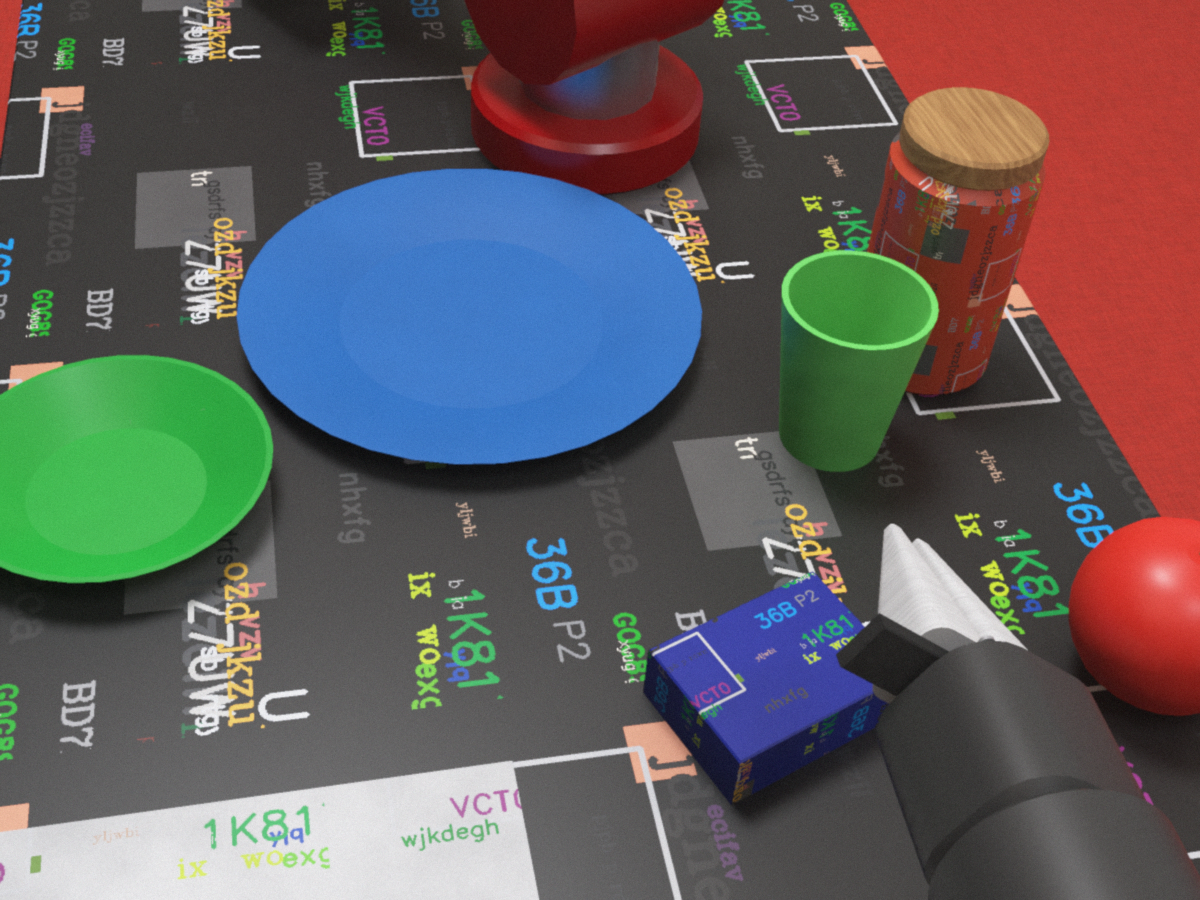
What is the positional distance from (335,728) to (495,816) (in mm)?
77

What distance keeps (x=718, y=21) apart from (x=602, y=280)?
30.9 centimetres

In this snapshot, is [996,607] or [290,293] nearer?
[996,607]

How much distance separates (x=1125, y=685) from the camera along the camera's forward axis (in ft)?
2.053

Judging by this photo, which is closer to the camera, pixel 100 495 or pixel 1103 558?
pixel 1103 558

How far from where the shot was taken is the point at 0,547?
66.1 cm

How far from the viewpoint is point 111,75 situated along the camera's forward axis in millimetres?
962

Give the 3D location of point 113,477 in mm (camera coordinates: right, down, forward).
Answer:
(-225, 13, 713)

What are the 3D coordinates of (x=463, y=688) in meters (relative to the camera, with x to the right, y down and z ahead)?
(-0.057, 0.100, 0.644)

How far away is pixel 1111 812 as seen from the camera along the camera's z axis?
0.366 m

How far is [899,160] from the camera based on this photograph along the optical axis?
0.721 metres

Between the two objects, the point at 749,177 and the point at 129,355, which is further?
the point at 749,177

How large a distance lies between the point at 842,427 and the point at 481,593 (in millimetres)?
186

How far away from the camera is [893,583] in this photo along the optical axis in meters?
0.464

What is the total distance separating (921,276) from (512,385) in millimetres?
207

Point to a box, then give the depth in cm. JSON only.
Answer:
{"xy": [763, 687], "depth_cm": 61.5}

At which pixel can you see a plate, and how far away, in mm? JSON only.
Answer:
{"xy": [469, 316], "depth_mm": 809}

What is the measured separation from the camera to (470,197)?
2.858 ft

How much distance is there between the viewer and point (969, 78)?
7.199 feet
